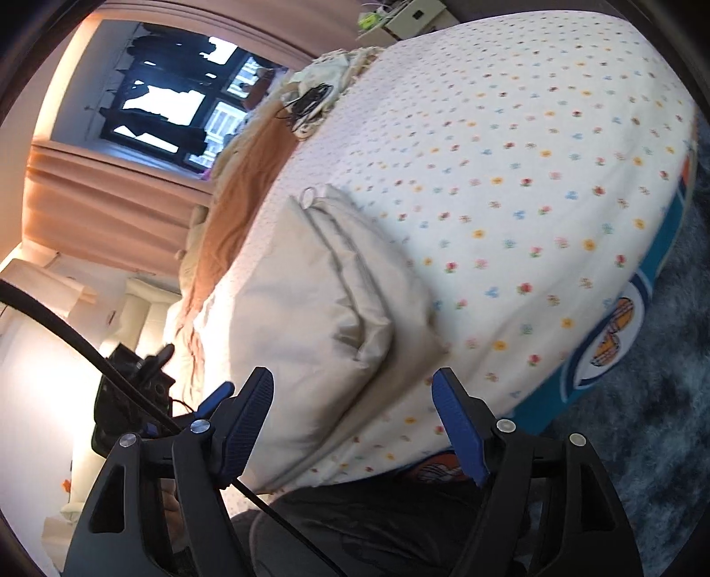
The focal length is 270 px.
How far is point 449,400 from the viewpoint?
0.091m

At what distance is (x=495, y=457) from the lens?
62mm

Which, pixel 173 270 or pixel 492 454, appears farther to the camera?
pixel 173 270

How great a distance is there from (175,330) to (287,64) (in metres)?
1.649

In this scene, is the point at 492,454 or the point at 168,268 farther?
the point at 168,268

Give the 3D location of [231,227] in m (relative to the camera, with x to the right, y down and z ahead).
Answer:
(-0.486, -0.305, 1.063)

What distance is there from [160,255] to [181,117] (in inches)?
48.16

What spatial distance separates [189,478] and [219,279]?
1192 millimetres

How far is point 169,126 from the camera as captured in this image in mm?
1624

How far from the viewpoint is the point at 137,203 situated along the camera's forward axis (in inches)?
58.28

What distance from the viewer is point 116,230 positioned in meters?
1.502

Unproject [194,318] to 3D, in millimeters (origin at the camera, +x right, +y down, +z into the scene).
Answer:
(-707, 75, 1149)

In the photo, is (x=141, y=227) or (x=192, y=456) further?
(x=141, y=227)

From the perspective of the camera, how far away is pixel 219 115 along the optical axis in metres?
1.920

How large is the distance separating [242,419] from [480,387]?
16.3 centimetres

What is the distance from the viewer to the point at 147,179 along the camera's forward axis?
4.635 feet

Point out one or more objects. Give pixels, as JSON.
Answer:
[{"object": "flowered bed sheet", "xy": [533, 177]}, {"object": "folded cream garment", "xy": [324, 310]}]

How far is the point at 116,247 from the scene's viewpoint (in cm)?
156.6
